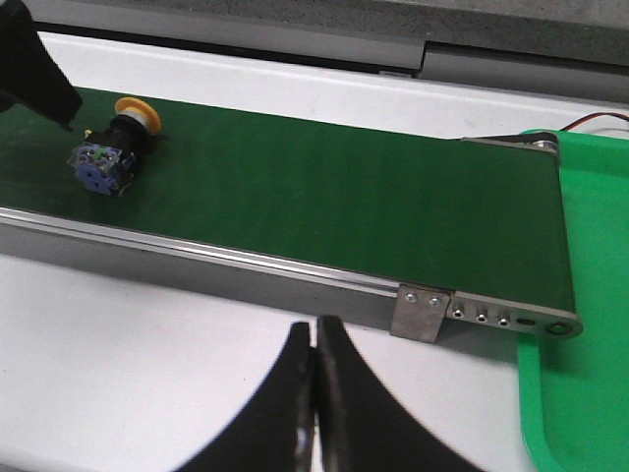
Input: What's the range from the camera to pixel x=192, y=40? I need it in cm. Roughly is fine.
Output: It's 60cm away.
Input: What is the direct line distance between pixel x=403, y=181 and pixel x=221, y=58? I need it in cm. Roughly is fine.
Output: I get 33cm.
Input: Give me the direct distance from pixel x=553, y=118 to pixel x=104, y=403. I need it in cm. Roughly is fine.
Output: Around 50cm, point to point.
